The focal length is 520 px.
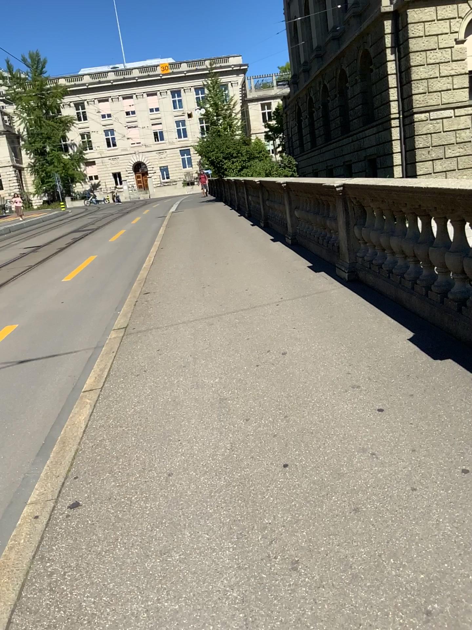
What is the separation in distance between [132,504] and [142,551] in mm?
341

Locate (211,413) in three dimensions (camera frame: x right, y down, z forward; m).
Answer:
(-0.16, 0.61, 3.19)

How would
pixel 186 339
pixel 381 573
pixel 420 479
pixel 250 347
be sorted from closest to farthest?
pixel 381 573
pixel 420 479
pixel 250 347
pixel 186 339

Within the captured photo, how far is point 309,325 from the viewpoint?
14.9ft

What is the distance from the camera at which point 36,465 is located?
3.16 m

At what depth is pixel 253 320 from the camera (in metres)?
4.91

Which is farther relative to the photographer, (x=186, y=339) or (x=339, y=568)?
(x=186, y=339)

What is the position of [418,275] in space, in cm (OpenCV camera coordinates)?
(146, -30, 423)

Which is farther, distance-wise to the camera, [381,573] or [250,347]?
[250,347]

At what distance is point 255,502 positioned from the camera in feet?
7.48

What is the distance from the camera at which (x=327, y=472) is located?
7.85 feet

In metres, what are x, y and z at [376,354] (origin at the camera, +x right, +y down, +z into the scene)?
(0.97, 0.29, 3.65)

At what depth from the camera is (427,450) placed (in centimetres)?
243

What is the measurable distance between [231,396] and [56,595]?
5.44 feet

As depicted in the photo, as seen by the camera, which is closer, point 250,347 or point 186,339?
point 250,347

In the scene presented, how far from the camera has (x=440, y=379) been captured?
10.2 feet

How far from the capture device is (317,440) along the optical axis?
8.79 feet

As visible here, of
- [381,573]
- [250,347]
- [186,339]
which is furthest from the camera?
[186,339]

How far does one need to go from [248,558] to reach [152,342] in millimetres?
2957

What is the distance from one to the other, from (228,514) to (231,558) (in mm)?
264

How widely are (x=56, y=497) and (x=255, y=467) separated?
3.27 feet

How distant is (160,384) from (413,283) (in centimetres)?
220

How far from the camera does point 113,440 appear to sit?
306 centimetres
